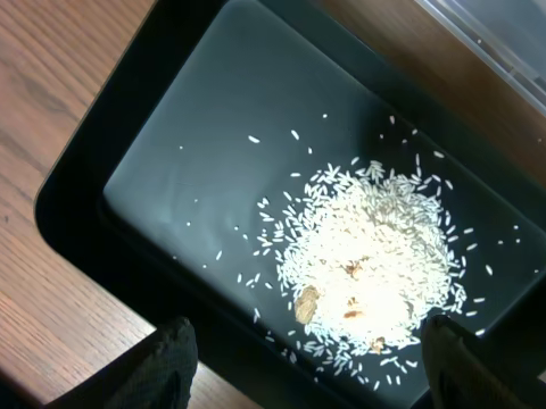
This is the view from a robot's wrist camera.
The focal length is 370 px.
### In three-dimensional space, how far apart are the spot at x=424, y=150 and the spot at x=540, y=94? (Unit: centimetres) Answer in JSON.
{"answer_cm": 6.8}

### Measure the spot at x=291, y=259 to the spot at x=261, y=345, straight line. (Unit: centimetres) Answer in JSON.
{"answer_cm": 6.3}

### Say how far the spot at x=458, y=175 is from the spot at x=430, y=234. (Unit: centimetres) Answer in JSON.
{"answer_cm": 3.8}

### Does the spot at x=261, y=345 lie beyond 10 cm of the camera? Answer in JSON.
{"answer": true}

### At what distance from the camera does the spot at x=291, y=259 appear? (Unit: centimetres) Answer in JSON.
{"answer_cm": 23.1}

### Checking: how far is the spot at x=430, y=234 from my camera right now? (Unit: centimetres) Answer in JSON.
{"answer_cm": 21.1}

